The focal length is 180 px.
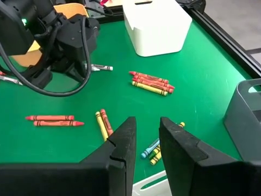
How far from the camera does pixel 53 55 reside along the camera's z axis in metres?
0.292

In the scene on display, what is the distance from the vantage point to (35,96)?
0.375 meters

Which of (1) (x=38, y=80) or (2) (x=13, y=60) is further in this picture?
(2) (x=13, y=60)

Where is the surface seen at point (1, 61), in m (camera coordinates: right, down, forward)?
(-0.330, -0.093, 0.454)

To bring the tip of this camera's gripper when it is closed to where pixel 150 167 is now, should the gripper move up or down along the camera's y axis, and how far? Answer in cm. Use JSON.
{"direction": "down", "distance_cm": 9.0}

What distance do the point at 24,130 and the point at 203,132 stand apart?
32.2 centimetres

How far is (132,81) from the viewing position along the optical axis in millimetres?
383

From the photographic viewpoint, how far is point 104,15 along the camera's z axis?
55.5 centimetres

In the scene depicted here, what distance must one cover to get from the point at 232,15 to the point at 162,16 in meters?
2.251

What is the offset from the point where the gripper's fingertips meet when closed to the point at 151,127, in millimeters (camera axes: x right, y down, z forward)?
(25, 36, 210)

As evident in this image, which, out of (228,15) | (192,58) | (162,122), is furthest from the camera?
(228,15)

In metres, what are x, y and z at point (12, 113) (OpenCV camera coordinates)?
(-0.231, 0.030, 0.348)

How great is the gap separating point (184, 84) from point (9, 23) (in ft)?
1.051

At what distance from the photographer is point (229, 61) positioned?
1.403 feet

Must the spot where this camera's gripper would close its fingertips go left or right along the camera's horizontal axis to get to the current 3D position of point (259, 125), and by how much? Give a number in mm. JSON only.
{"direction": "right", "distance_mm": 155}

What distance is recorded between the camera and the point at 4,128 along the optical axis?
32.6 centimetres

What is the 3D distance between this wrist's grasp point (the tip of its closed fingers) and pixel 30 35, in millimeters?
200

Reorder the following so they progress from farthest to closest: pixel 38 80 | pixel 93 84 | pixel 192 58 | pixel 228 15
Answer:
pixel 228 15 > pixel 192 58 > pixel 93 84 > pixel 38 80

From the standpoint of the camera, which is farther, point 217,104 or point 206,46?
point 206,46

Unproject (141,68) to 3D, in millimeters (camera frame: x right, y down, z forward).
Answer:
(27, -71, 422)

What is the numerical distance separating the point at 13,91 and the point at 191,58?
42.1cm

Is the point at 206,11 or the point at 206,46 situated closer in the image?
the point at 206,46

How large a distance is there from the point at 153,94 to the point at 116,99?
0.076 m

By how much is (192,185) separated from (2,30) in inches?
9.40

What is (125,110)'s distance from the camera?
1.132 feet

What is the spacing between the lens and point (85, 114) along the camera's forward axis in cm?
34.2

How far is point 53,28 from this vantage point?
277 mm
